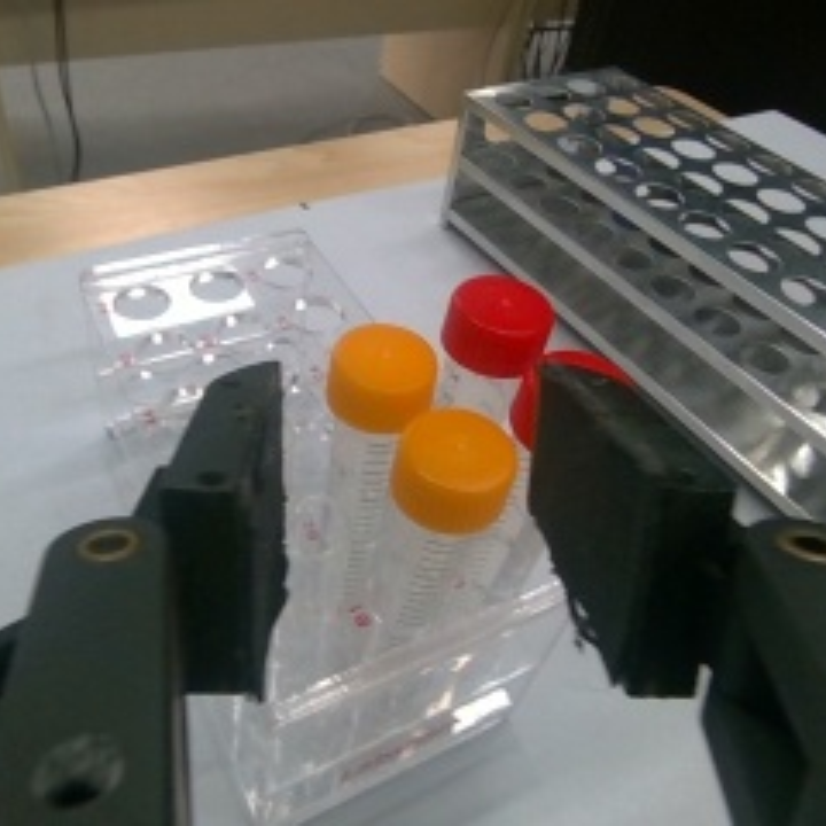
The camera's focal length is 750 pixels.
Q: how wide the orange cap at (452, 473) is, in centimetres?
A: 1.9 centimetres
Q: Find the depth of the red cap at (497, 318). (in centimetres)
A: 14.3 centimetres
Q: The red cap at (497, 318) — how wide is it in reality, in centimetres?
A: 1.9 centimetres
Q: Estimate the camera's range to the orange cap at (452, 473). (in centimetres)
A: 12.3 centimetres
